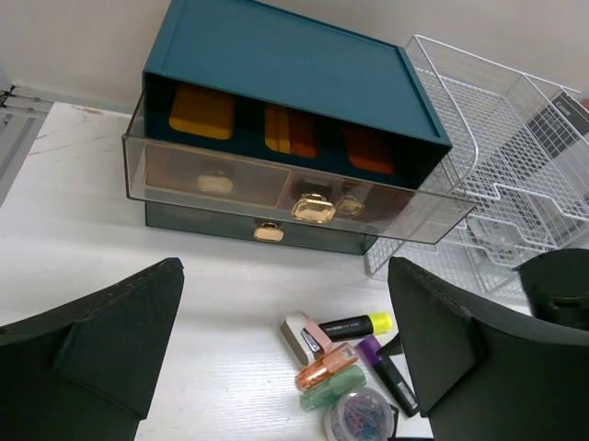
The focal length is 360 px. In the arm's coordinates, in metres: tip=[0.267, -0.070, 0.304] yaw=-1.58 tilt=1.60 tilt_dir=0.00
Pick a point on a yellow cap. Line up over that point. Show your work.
Yellow cap: pixel (381, 321)
Spot straight below the gripper: (204, 424)
Offset right in the picture ≈ 0.214 m
Offset up in the picture ≈ 0.136 m
Picture right, in the arm's axes = (cos(yaw), sin(yaw)) = (cos(-1.58), sin(-1.58)) = (-0.009, -1.000)
Picture up, in the arm's axes = (-sin(yaw), cos(yaw)) = (1.000, -0.009)
Move = offset right * picture right + offset up * picture up = 0.214 * (-0.009, -1.000) + 0.136 * (1.000, -0.009) = (0.134, -0.215) m
New position = tip + move = (0.267, -0.070) + (0.134, -0.215) = (0.401, -0.285) m
Distance to move = sqrt(0.134^2 + (-0.215)^2) = 0.253 m
Lined up to begin with (within 0.02 m)? 0.253 >= 0.02, so no
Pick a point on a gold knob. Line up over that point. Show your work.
Gold knob: pixel (314, 209)
Spot straight below the gripper: (204, 424)
Offset right in the picture ≈ 0.053 m
Offset up in the picture ≈ 0.137 m
Picture right, in the arm's axes = (cos(yaw), sin(yaw)) = (cos(-1.58), sin(-1.58)) = (-0.009, -1.000)
Picture up, in the arm's axes = (-sin(yaw), cos(yaw)) = (1.000, -0.009)
Move = offset right * picture right + offset up * picture up = 0.053 * (-0.009, -1.000) + 0.137 * (1.000, -0.009) = (0.137, -0.054) m
New position = tip + move = (0.267, -0.070) + (0.137, -0.054) = (0.404, -0.124) m
Distance to move = sqrt(0.137^2 + (-0.054)^2) = 0.147 m
Lined up to begin with (within 0.02 m)? 0.147 >= 0.02, so no
